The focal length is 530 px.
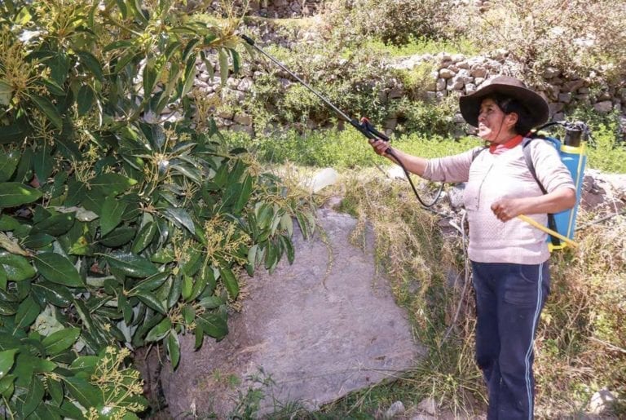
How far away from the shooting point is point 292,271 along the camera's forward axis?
3199 millimetres

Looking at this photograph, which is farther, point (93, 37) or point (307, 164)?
point (307, 164)

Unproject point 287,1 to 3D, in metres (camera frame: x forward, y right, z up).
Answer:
(12.25, -0.60, 4.85)

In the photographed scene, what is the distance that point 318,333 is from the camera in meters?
3.18

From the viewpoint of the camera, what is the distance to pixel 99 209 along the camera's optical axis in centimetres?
206

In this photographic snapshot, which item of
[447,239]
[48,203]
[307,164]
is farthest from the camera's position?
[307,164]

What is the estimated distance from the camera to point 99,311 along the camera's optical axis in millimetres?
2285

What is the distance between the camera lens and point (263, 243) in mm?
2707

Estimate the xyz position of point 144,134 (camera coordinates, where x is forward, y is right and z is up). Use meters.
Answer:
(2.39, -0.76, 0.34)

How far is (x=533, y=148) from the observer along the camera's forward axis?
255 centimetres

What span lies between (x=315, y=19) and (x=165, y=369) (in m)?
7.82

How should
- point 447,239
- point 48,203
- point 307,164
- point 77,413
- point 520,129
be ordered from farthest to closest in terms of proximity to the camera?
point 307,164
point 447,239
point 520,129
point 48,203
point 77,413

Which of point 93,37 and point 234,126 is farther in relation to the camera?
point 234,126

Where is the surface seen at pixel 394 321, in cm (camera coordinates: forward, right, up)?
(331, 51, -70)

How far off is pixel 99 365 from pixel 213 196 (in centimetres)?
100

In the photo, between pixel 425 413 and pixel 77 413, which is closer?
pixel 77 413

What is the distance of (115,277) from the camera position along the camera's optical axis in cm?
222

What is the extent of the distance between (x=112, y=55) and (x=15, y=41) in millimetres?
495

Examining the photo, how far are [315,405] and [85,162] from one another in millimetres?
1898

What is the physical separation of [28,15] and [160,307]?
1.27m

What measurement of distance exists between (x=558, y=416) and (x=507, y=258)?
4.28 feet

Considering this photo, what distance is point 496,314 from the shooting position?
279cm

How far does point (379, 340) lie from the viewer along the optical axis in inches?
129
